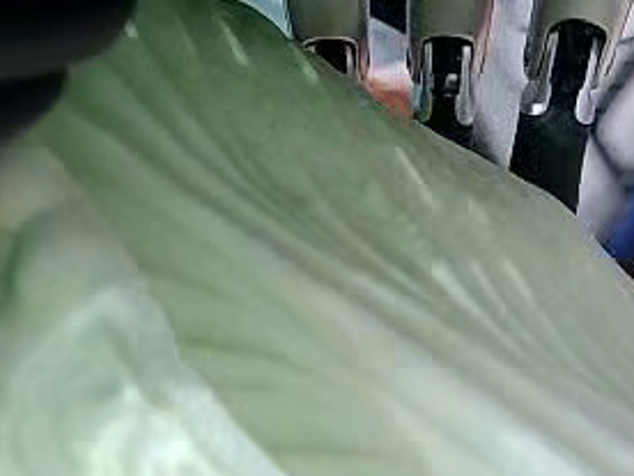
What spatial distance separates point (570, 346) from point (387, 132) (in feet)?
0.138

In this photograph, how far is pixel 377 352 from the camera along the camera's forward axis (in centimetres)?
9.6

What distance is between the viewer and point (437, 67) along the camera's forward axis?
0.482ft

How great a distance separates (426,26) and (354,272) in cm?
6.3

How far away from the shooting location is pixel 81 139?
0.297 feet

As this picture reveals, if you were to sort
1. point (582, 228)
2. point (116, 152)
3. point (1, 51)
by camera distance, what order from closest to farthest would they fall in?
point (1, 51) → point (116, 152) → point (582, 228)

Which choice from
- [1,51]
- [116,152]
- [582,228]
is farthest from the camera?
[582,228]

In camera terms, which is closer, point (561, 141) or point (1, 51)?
point (1, 51)

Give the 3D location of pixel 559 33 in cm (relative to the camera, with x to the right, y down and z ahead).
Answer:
(4.2, -3.5, 12.5)

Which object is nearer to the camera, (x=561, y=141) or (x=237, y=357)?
(x=237, y=357)

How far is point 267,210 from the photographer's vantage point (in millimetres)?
97

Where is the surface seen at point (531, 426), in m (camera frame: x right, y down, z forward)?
(0.030, 0.027, 0.099)

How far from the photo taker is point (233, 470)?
0.093 metres

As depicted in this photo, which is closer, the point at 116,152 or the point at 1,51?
the point at 1,51

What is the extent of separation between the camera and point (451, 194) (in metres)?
0.106

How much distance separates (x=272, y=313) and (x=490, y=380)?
3.2 cm

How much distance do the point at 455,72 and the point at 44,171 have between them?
3.42 inches

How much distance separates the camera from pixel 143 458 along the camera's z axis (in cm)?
9.3

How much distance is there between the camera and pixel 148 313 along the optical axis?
0.089 m

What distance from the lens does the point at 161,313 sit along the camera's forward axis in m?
0.090

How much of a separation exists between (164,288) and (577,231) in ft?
0.220

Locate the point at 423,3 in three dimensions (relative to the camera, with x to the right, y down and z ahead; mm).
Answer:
(20, -42, 134)

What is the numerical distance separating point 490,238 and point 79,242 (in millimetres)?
56
